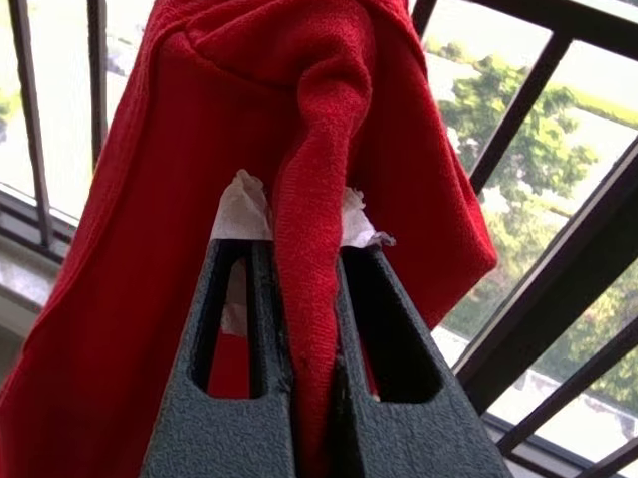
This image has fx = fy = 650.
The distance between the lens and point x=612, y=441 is 923 mm.
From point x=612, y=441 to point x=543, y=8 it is 621 mm.
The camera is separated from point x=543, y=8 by 544 mm.
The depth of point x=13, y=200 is 1229 mm.
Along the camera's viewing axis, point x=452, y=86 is 721 mm out.
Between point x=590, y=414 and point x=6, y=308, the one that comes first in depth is point x=590, y=414.
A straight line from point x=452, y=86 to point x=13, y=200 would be 906 mm long.
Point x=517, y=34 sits 649 mm from the camera.
